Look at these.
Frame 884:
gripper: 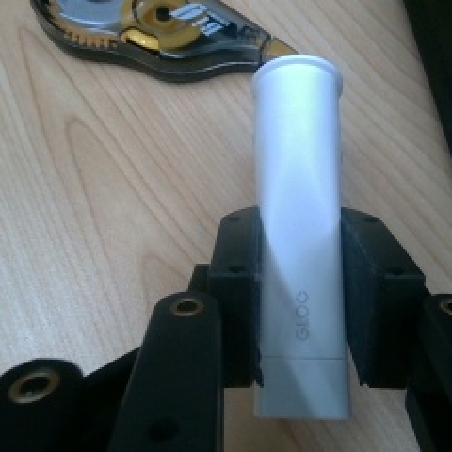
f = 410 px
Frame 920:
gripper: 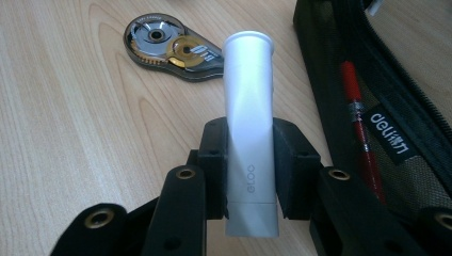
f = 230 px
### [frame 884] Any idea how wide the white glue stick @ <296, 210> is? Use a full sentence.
To fit around the white glue stick @ <296, 210>, the fingers should spread 18 mm.

